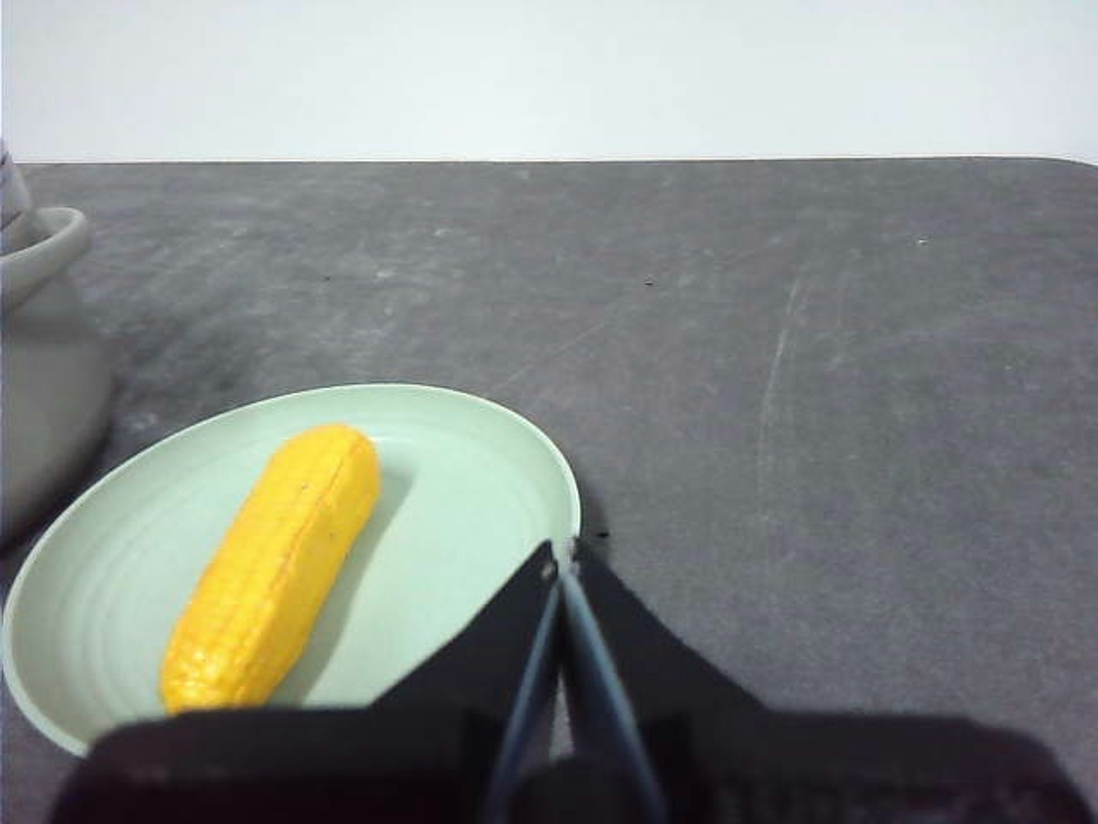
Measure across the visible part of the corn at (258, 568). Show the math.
Actual size ≈ 4.0 cm
Edge pixels: (218, 547), (324, 603)
Size in pixels = √((324 − 218)² + (603 − 547)²) = 120 px
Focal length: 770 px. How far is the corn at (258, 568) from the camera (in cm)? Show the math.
Depth = focal length × actual size / size in pixels = 770 × 4.0 / 120 = 25.7 cm
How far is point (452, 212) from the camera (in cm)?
66.1
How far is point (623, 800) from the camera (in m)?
0.073
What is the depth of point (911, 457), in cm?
34.8
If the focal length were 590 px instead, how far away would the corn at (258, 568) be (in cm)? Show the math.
Depth = focal length × actual size / size in pixels = 590 × 4.0 / 120 = 19.7 cm
